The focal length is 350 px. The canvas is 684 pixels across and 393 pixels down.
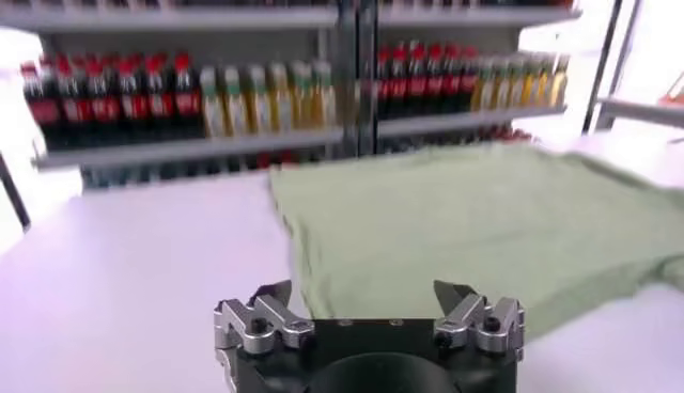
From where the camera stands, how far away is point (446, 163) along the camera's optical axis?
0.563 metres

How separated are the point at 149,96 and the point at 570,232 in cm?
89.5

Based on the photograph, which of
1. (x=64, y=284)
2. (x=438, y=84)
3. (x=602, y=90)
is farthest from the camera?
(x=602, y=90)

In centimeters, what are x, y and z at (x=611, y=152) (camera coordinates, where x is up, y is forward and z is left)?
(8.9, 61.7, -47.7)

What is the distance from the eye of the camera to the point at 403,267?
13.42 inches

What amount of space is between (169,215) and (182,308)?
16.6 centimetres

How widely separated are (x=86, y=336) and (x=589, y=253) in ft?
1.516

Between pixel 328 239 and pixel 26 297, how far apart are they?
27.2 centimetres

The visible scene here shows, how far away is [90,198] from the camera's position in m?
0.457

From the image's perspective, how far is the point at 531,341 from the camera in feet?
0.862

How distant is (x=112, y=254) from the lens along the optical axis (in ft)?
1.159

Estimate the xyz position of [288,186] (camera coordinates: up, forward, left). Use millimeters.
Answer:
(22, 486, 74)

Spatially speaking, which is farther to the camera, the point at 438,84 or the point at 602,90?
the point at 602,90

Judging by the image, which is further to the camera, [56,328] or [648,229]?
[648,229]

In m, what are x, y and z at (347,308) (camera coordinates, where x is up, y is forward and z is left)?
(-0.088, 0.295, -0.005)

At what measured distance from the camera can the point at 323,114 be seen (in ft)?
3.292

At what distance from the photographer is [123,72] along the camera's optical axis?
2.662 feet

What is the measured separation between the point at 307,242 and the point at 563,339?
0.788ft

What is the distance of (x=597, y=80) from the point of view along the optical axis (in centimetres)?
136.6

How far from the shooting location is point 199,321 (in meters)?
0.278

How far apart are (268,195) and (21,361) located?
0.924 ft

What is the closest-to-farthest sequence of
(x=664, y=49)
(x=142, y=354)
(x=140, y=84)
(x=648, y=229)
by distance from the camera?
(x=142, y=354)
(x=648, y=229)
(x=140, y=84)
(x=664, y=49)

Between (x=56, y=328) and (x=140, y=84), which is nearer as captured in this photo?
(x=56, y=328)
